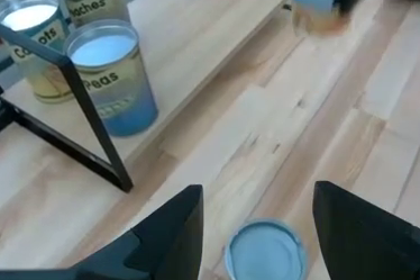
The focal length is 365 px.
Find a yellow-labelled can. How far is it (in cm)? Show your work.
Position in the image: (266, 265)
Edge pixels: (226, 268), (307, 268)
Apparent size = 307 − 226 = 81 px
Real size ≈ 6.3 cm
Distance from the camera = focal length × real size / apparent size = 365 × 6.3 / 81 = 28.4 cm
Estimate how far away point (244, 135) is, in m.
0.439
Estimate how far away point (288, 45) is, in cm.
54.3
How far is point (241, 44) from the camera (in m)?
0.486
